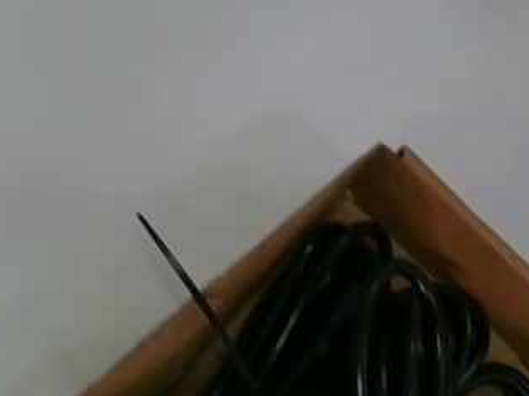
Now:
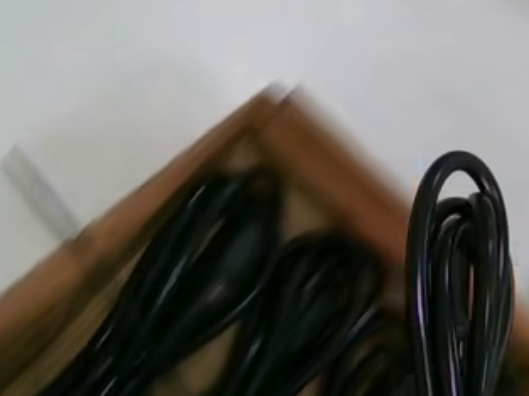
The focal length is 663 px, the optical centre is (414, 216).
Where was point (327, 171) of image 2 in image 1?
[433, 227]
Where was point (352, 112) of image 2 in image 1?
[453, 163]
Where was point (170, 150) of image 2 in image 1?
[280, 204]
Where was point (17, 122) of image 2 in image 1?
[142, 178]
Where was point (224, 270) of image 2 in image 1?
[332, 325]
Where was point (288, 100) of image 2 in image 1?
[398, 158]
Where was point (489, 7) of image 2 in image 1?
out of view
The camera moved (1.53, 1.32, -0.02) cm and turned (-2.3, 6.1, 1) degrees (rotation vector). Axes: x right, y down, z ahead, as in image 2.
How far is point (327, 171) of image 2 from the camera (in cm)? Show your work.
Same point in image 1: (433, 227)
Lens distortion: small
Without the rotation = (433, 227) rotated by (2.3, -6.1, -1) degrees = (362, 201)
Shift in x = 362 − 327 = 35 px
Pixels from centre = 362 − 414 = -52 px
Depth = (focal length × move right − pixels from centre × move ahead) / shift = (663 × 1.53 − (-52) × (-0.02)) / 35 = (1014.39 − 1.04) / 35 = 1013.35 / 35 = 29.0 cm
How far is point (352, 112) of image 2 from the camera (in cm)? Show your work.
Same point in image 1: (453, 163)
Lens distortion: small
Without the rotation = (453, 163) rotated by (2.3, -6.1, -1) degrees = (381, 136)
Shift in x = 381 − 352 = 29 px
Pixels from centre = 381 − 414 = -33 px
Depth = (focal length × move right − pixels from centre × move ahead) / shift = (663 × 1.53 − (-33) × (-0.02)) / 29 = (1014.39 − 0.66) / 29 = 1013.73 / 29 = 35.0 cm
